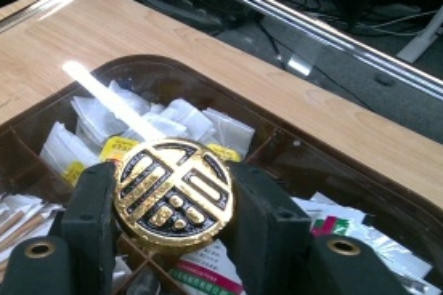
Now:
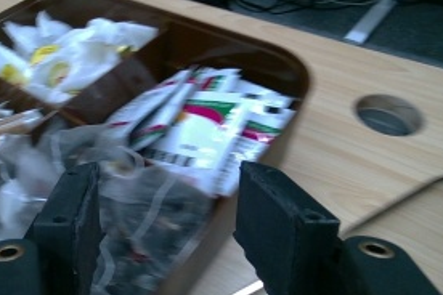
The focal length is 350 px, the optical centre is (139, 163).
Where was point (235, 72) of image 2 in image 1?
[363, 220]
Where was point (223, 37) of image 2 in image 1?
[350, 168]
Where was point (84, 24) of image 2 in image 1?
[161, 101]
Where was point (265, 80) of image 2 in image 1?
[394, 229]
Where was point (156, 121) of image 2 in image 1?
hidden
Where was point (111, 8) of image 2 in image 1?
[200, 92]
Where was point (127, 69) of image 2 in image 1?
hidden
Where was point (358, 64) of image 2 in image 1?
out of view
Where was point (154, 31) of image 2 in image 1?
[252, 132]
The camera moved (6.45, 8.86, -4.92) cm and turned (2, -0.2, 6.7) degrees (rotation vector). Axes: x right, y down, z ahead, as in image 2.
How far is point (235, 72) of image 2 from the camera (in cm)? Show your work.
Same point in image 1: (363, 220)
Lens distortion: small
Corrected for the turn = (363, 220) rotated by (-2, 0.2, -6.7) degrees = (372, 206)
Parallax in x = 372 − 235 = 137 px
Pixels from centre = 372 − 139 = 233 px
Depth = (focal length × move right − pixels from centre × move ahead) / parallax = (350 × 6.45 − 233 × (-4.92)) / 137 = (2257.5 − (-1146.36)) / 137 = 3403.86 / 137 = 24.8 cm
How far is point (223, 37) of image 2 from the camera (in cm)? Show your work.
Same point in image 1: (350, 168)
Lens distortion: small
Corrected for the turn = (350, 168) rotated by (-2, 0.2, -6.7) degrees = (351, 155)
Parallax in x = 351 − 223 = 128 px
Pixels from centre = 351 − 139 = 212 px
Depth = (focal length × move right − pixels from centre × move ahead) / parallax = (350 × 6.45 − 212 × (-4.92)) / 128 = (2257.5 − (-1043.04)) / 128 = 3300.54 / 128 = 25.8 cm
